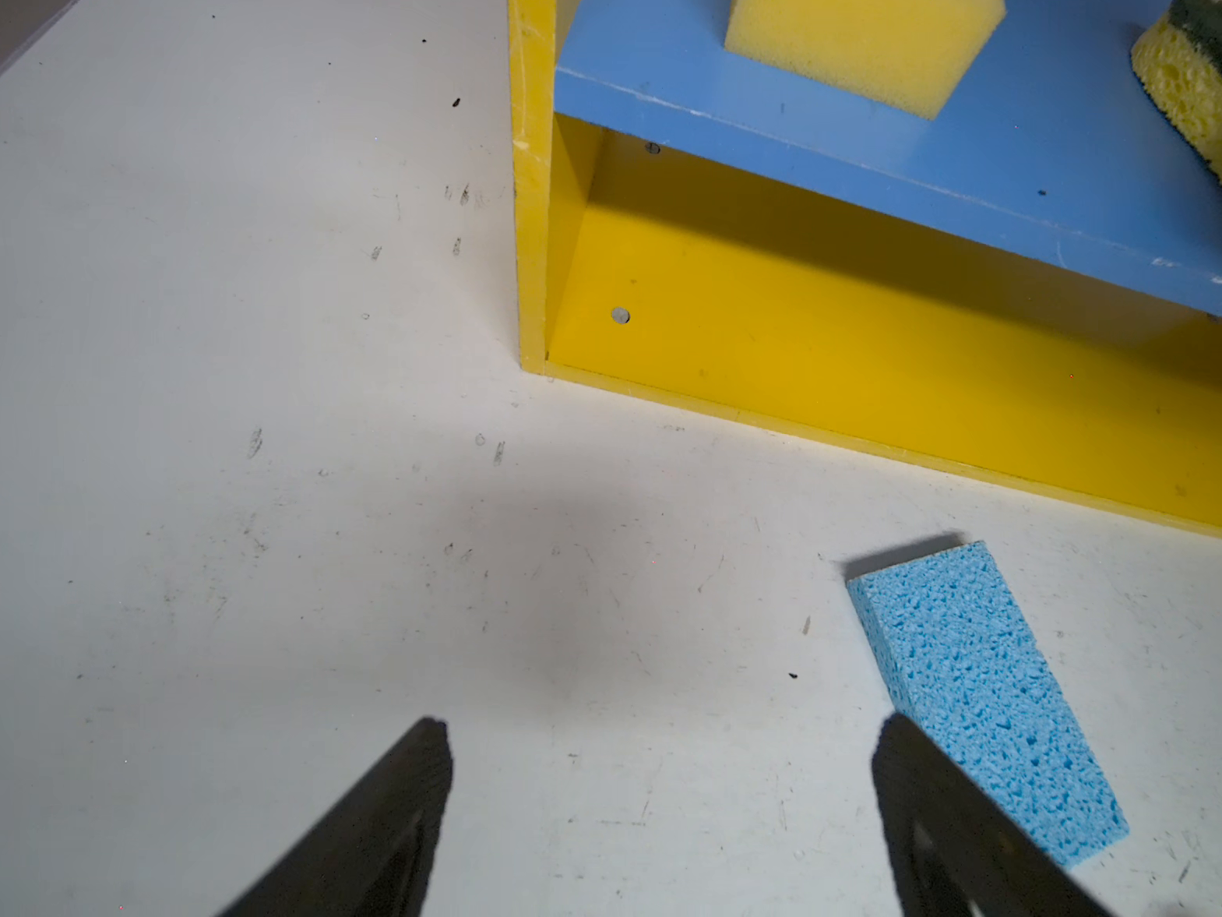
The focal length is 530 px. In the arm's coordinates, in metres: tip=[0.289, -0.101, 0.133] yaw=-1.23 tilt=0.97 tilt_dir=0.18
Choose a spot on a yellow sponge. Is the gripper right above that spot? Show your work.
Yellow sponge: pixel (888, 42)
Where the gripper would land: (585, 737)
Offset right in the image ≈ 0.059 m
Offset up in the image ≈ 0.165 m
Image right, in the arm's axes = (cos(yaw), sin(yaw)) = (cos(-1.23), sin(-1.23)) = (0.334, -0.942)
Image up, in the arm's axes = (-sin(yaw), cos(yaw)) = (0.942, 0.334)
Move = offset right × image right + offset up × image up = 0.059 × (0.334, -0.942) + 0.165 × (0.942, 0.334) = (0.175, 0.000) m
New position = tip + move = (0.289, -0.101) + (0.175, 0.000) = (0.464, -0.101) m
Distance to move = √(0.175² + 0.000²) = 0.175 m
Lined up (within 0.02 m)? 0.175 ≥ 0.02, so no
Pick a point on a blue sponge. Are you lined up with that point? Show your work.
Blue sponge: pixel (966, 671)
Where the gripper would land: (585, 737)
Offset right in the image ≈ 0.163 m
Offset up in the image ≈ 0.022 m
Image right, in the arm's axes = (cos(yaw), sin(yaw)) = (cos(-1.23), sin(-1.23)) = (0.334, -0.942)
Image up, in the arm's axes = (-sin(yaw), cos(yaw)) = (0.942, 0.334)
Move = offset right × image right + offset up × image up = 0.163 × (0.334, -0.942) + 0.022 × (0.942, 0.334) = (0.075, -0.146) m
New position = tip + move = (0.289, -0.101) + (0.075, -0.146) = (0.364, -0.247) m
Distance to move = √(0.075² + (-0.146)²) = 0.164 m
Lined up (within 0.02 m)? 0.164 ≥ 0.02, so no
